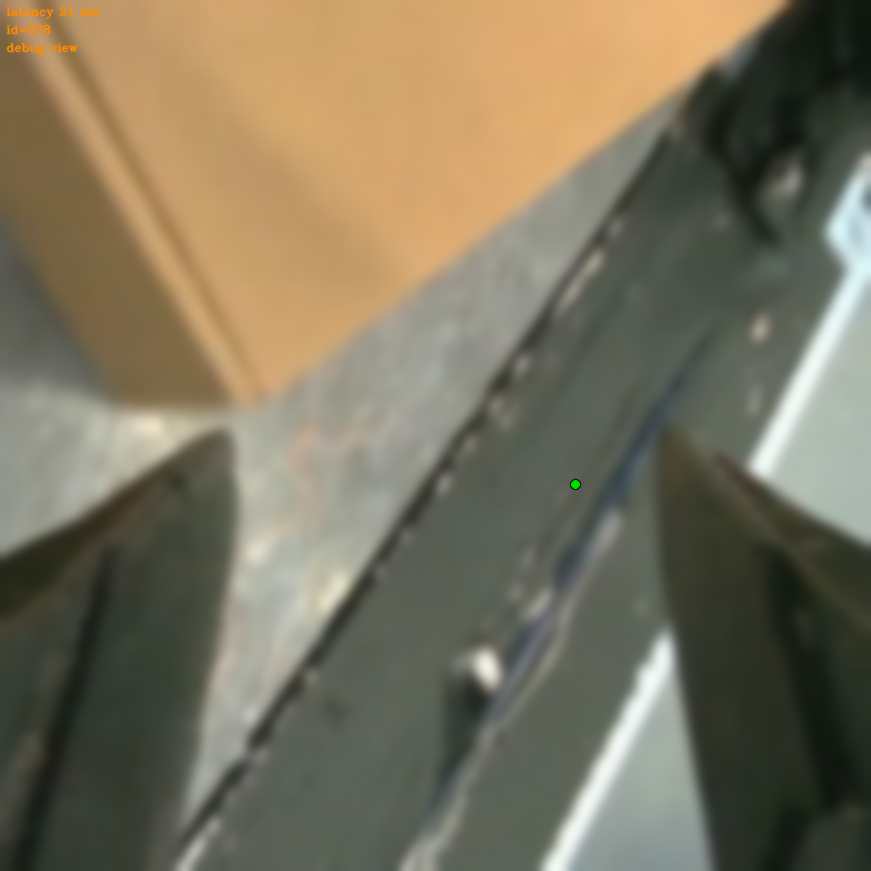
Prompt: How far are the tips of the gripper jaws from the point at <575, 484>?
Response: 18.4 cm.

